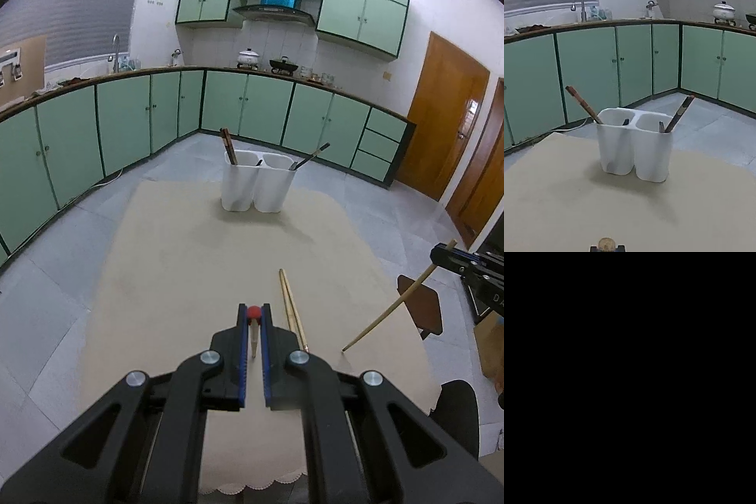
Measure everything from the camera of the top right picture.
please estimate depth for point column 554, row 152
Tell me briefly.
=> Point column 554, row 152 appears at a camera distance of 0.63 meters.
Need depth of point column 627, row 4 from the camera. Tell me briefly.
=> In this image, the depth of point column 627, row 4 is roughly 2.57 meters.
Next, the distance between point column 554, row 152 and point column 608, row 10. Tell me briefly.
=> Point column 554, row 152 and point column 608, row 10 sit about 2.20 meters from each other.
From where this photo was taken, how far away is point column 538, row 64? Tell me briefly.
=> Along the camera's viewing axis, point column 538, row 64 is 1.57 meters out.
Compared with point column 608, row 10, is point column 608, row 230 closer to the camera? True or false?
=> True
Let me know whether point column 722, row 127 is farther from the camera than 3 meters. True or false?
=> False
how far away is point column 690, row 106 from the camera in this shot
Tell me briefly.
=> The distance between the lens and point column 690, row 106 is 2.35 meters.
